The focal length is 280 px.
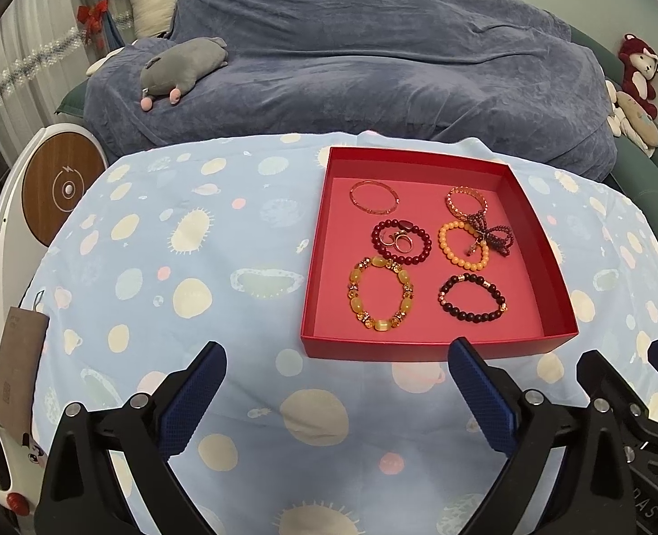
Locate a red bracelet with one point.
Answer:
(402, 242)

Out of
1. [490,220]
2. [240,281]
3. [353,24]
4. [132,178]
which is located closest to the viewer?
[240,281]

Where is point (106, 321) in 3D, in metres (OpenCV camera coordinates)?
(-0.259, 0.065, 0.240)

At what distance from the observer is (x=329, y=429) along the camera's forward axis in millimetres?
188

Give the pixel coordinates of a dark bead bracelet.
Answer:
[471,298]

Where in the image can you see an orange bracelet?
(462,245)

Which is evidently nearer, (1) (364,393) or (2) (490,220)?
(1) (364,393)

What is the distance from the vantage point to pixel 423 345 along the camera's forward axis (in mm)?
177

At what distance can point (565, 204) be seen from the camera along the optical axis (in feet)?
1.066

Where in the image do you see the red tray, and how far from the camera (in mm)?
(424, 348), 184 mm

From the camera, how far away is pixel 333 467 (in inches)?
6.72

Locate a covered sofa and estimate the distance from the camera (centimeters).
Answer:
[379, 67], 76.3 centimeters

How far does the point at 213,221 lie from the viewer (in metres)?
0.317

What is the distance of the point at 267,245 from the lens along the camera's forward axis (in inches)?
11.51

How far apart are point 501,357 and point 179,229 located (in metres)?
0.384

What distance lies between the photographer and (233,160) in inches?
15.47

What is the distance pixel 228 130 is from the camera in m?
0.787

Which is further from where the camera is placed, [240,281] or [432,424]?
[240,281]

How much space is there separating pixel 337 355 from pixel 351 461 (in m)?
0.087

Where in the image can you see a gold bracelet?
[467,202]

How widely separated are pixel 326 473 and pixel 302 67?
1.100 m

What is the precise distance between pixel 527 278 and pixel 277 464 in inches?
12.09

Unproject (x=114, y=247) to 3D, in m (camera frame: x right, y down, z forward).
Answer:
(-0.303, -0.026, 0.305)
